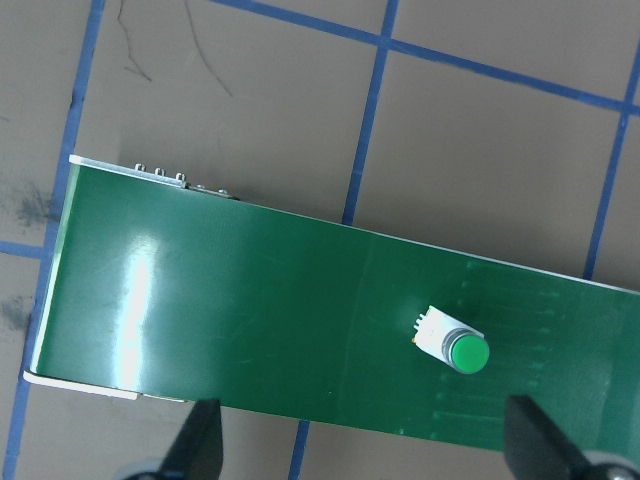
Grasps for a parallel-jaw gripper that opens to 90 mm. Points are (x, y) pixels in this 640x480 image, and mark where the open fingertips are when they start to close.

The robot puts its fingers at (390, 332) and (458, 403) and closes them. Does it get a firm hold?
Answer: No

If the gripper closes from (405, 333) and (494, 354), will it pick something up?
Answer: Yes

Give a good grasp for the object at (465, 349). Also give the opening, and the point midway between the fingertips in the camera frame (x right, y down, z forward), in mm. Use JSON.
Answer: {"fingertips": [[444, 382], [453, 299]], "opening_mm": 57, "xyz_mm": [85, 72, 319]}

